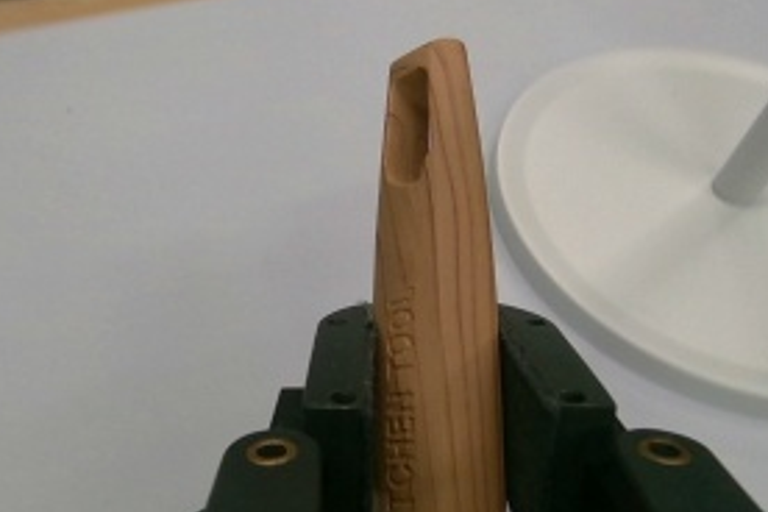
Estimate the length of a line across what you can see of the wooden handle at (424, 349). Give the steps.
True size ≈ 1.7 cm
Endpoints: (379, 349), (496, 349)
Size in the image = 496 - 379 = 117 px
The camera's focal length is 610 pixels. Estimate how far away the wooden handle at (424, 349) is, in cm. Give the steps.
Distance = focal length · true size / size in the image = 610 · 1.7 / 117 = 8.9 cm
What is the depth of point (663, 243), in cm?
24.7
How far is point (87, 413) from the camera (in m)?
0.20
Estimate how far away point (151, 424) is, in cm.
19.7
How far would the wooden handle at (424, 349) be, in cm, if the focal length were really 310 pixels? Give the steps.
Distance = focal length · true size / size in the image = 310 · 1.7 / 117 = 4.5 cm
